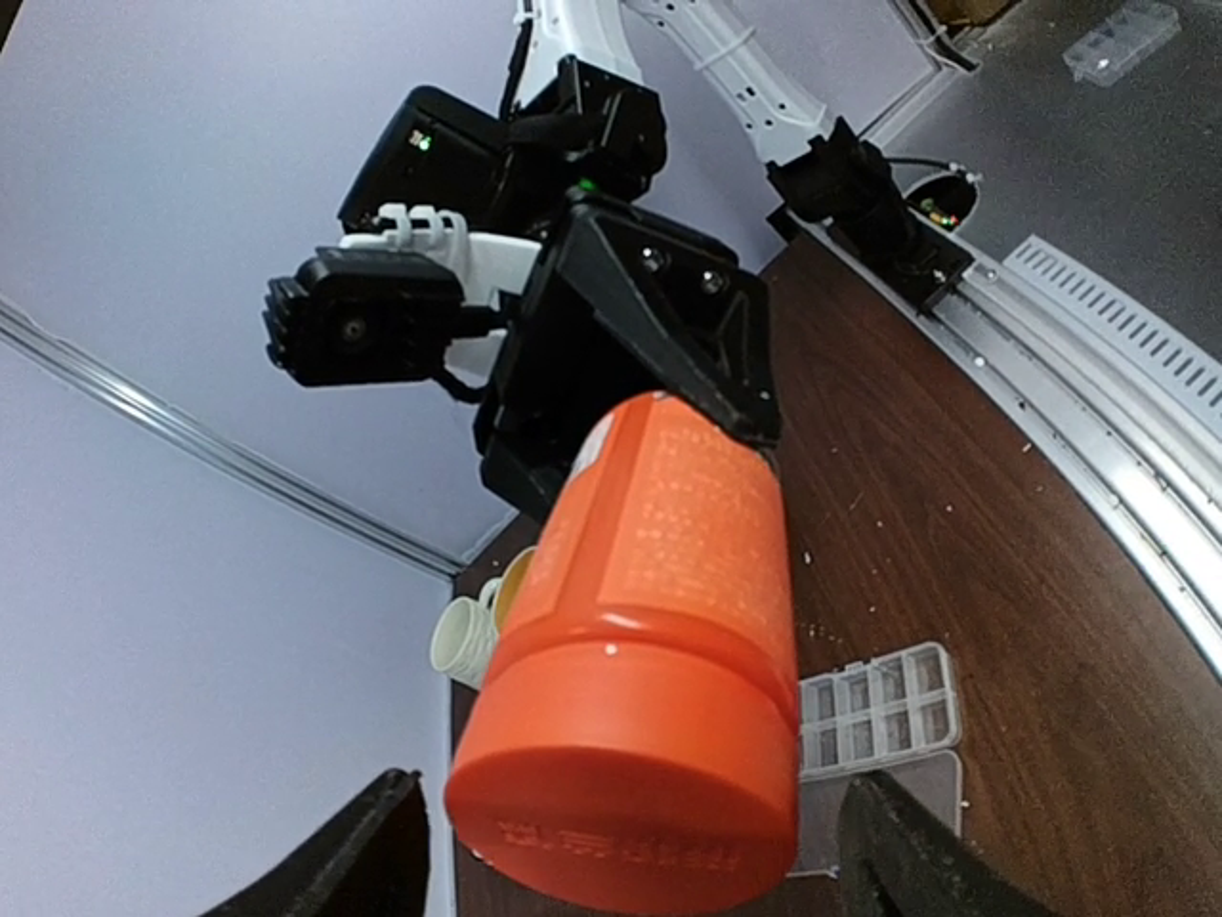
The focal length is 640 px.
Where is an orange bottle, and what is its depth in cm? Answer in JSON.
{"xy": [625, 772], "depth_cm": 7.2}
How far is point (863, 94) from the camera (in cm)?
63.9
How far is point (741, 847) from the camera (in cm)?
7.7
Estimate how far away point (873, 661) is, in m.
0.379
